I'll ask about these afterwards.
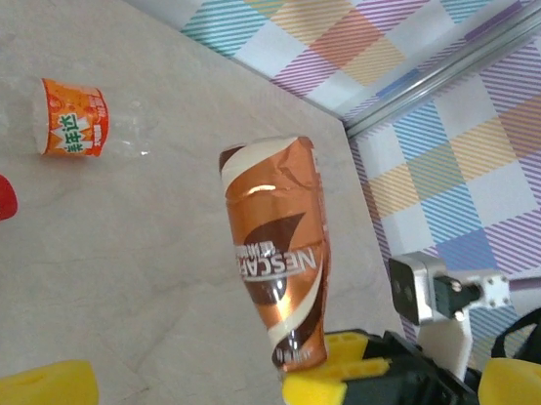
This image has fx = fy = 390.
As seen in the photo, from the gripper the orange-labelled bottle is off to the left.
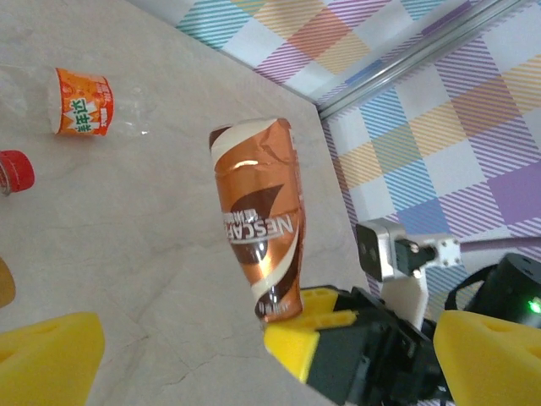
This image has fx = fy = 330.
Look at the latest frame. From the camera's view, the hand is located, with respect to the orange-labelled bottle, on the right.
